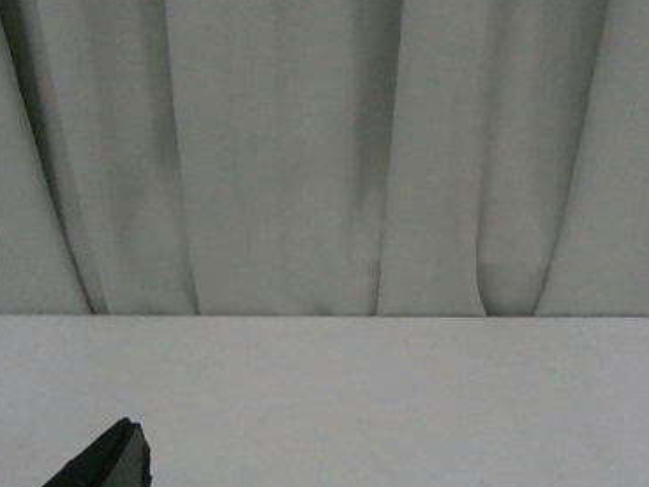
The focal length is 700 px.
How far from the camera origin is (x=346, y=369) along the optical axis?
52.7 cm

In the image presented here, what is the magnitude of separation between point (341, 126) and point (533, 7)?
14.2 cm

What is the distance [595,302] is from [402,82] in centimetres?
24.9

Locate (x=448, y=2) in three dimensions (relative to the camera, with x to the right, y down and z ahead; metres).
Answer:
(0.073, -0.142, 0.416)

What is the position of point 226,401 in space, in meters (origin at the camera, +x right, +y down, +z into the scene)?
(-0.069, 0.113, 0.499)

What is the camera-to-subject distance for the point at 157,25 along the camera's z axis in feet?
1.490

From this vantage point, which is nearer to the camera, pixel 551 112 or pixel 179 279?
pixel 551 112

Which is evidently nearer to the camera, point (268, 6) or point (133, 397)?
point (268, 6)

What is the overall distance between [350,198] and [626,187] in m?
0.192

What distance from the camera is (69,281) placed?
0.575m

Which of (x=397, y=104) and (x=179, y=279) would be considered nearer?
(x=397, y=104)

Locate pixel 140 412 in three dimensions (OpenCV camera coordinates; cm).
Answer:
(-12.9, 11.9, 49.2)

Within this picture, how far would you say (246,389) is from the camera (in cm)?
51.0

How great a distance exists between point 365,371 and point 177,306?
17.1 centimetres

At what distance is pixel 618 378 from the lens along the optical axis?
509mm

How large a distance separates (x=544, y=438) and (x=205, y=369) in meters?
0.249

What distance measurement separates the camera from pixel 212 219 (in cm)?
52.2

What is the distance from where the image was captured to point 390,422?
0.477 metres

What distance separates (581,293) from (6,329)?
18.37 inches

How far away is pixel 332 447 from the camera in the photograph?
458 mm

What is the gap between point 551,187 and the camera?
49.9 cm
